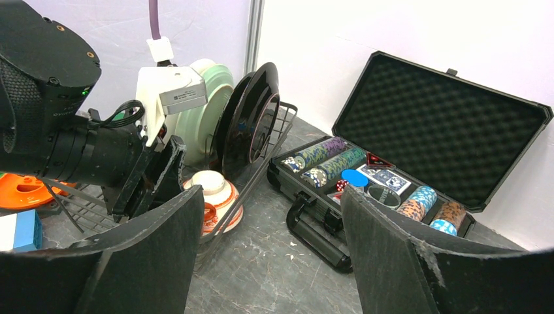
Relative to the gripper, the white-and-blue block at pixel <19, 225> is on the left.
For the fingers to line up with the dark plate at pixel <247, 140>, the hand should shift 4.3 cm left.
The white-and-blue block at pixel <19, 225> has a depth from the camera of 36.8 cm.
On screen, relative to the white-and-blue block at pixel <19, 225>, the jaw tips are higher.
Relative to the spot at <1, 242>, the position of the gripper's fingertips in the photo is higher.
